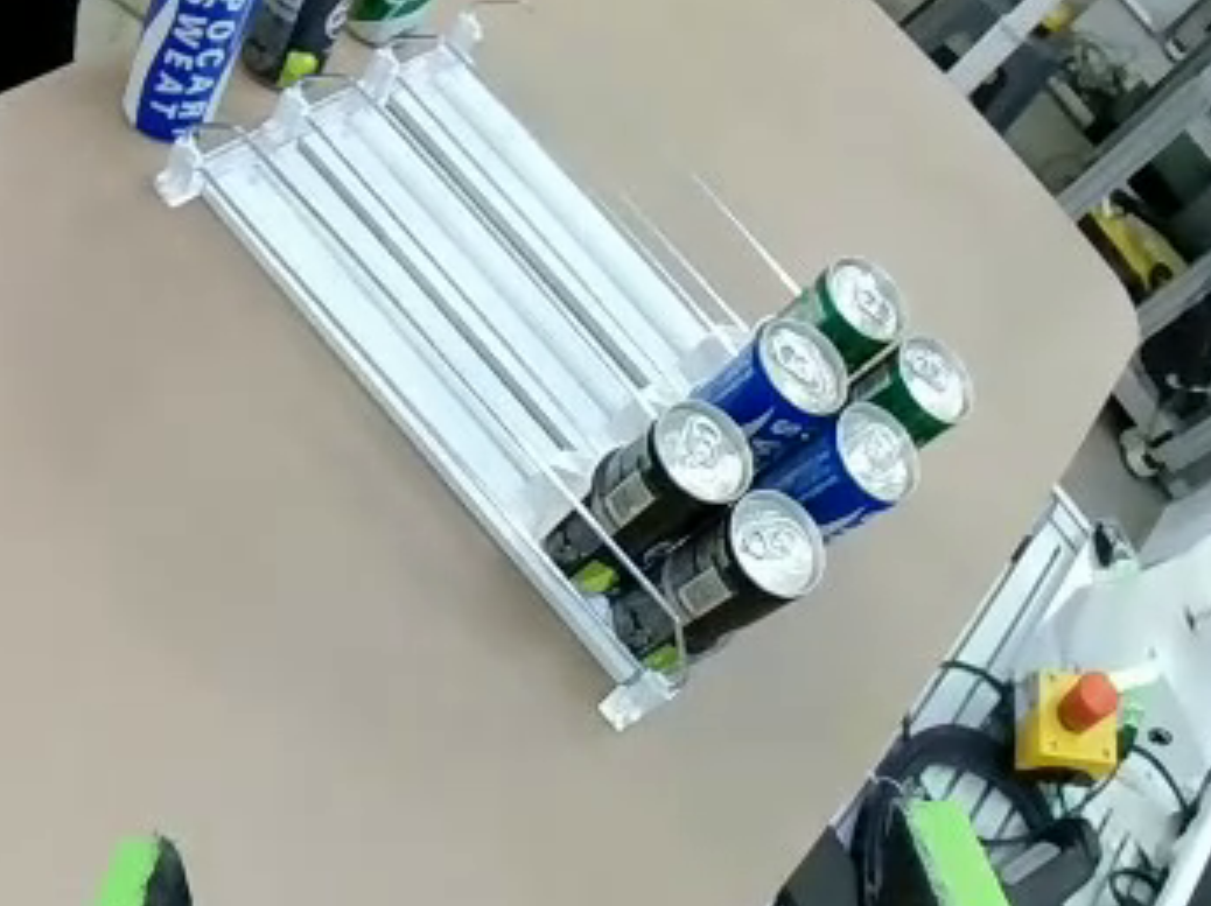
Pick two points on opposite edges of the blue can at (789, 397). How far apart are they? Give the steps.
True size ≈ 5.1 cm
Edge pixels: (746, 350), (817, 428)
Size in pixels = √((817 - 746)² + (428 - 350)²) = 105 px
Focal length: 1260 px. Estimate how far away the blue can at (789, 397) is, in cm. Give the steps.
Distance from the camera = focal length × true size / size in pixels = 1260 × 5.1 / 105 = 61.2 cm
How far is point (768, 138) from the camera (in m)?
0.88
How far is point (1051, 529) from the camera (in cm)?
106.7
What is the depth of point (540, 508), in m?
0.67
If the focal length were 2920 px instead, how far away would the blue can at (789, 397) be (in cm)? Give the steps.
Distance from the camera = focal length × true size / size in pixels = 2920 × 5.1 / 105 = 141.8 cm
